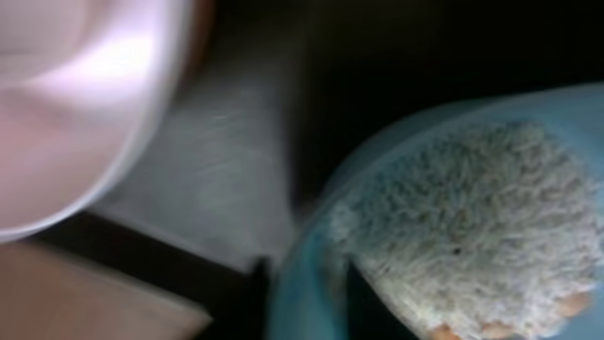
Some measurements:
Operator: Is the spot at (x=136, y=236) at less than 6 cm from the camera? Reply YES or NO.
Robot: NO
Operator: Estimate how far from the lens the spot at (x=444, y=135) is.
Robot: around 9.4 cm
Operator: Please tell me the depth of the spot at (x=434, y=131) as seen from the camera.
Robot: around 9.3 cm
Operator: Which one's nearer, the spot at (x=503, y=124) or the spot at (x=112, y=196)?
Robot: the spot at (x=503, y=124)
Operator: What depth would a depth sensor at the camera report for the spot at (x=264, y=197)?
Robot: around 11.4 cm
